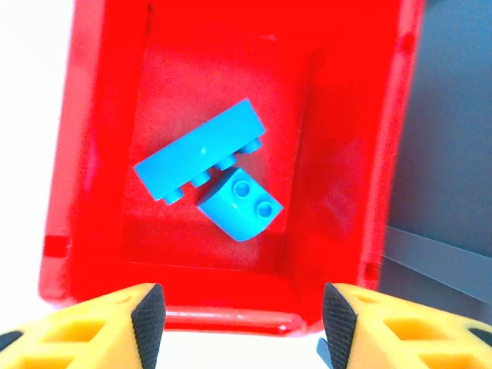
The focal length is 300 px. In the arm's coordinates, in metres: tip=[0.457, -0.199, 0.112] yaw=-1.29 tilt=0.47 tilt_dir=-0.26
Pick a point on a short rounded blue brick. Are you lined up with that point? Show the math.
Short rounded blue brick: pixel (240, 204)
Going straight down, the gripper lands at: (204, 237)
Gap right in the image ≈ 0.015 m
Gap up in the image ≈ 0.022 m
Image right, in the arm's axes = (cos(yaw), sin(yaw)) = (cos(-1.29), sin(-1.29)) = (0.277, -0.961)
Image up, in the arm's axes = (-sin(yaw), cos(yaw)) = (0.961, 0.277)
Move = gap right · image right + gap up · image up = 0.015 · (0.277, -0.961) + 0.022 · (0.961, 0.277) = (0.025, -0.008) m
Target = tip + move = (0.457, -0.199) + (0.025, -0.008) = (0.482, -0.207) m
Length of the move = √(0.025² + (-0.008)²) = 0.026 m
Lined up (within 0.02 m)? 0.026 ≥ 0.02, so no
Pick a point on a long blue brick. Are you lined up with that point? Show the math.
Long blue brick: pixel (200, 150)
Going straight down, the gripper lands at: (204, 237)
Gap right in the image ≈ -0.006 m
Gap up in the image ≈ 0.049 m
Image right, in the arm's axes = (cos(yaw), sin(yaw)) = (cos(-1.29), sin(-1.29)) = (0.277, -0.961)
Image up, in the arm's axes = (-sin(yaw), cos(yaw)) = (0.961, 0.277)
Move = gap right · image right + gap up · image up = -0.006 · (0.277, -0.961) + 0.049 · (0.961, 0.277) = (0.045, 0.019) m
Target = tip + move = (0.457, -0.199) + (0.045, 0.019) = (0.502, -0.180) m
Length of the move = √(0.045² + 0.019²) = 0.049 m
Lined up (within 0.02 m)? 0.049 ≥ 0.02, so no
